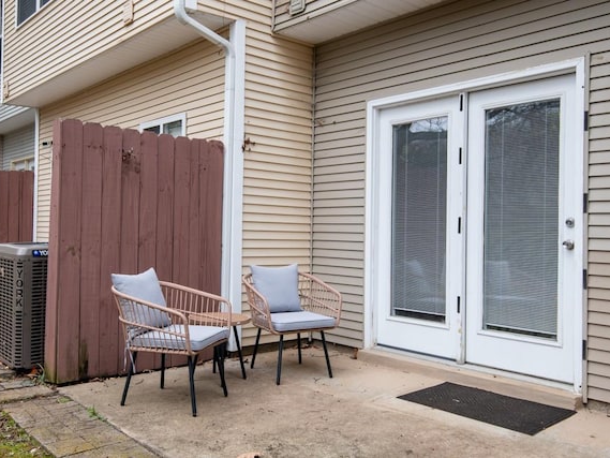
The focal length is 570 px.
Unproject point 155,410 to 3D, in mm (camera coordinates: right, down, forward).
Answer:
(-944, 1148, 3589)

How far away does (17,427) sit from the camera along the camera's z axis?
129 inches

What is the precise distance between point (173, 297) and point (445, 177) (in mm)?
2479

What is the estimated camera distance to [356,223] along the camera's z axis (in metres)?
5.30

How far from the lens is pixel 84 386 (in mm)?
4060

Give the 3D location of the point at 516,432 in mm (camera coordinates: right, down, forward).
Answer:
(1213, 1170, 3251)

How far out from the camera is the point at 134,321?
12.3ft

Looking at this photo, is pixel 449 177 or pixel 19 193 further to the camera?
pixel 19 193

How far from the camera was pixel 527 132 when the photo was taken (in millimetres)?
4112

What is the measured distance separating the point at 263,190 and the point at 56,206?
191 centimetres

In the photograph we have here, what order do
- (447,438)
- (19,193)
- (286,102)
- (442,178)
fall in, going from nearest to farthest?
1. (447,438)
2. (442,178)
3. (286,102)
4. (19,193)

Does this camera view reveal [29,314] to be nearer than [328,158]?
Yes

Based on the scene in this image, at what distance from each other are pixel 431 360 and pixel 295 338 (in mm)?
1442

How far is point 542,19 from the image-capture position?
4.02 metres

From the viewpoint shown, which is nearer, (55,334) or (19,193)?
(55,334)

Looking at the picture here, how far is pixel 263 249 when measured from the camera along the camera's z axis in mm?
5356

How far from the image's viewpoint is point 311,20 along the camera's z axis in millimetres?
5066

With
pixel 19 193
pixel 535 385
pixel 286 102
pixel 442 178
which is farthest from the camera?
pixel 19 193

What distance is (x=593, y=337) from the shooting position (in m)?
3.66

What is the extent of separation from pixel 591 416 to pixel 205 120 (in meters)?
4.12

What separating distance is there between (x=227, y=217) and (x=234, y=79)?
1233 mm

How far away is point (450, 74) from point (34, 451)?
388cm

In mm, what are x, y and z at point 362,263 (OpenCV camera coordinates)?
(534, 316, 5222)
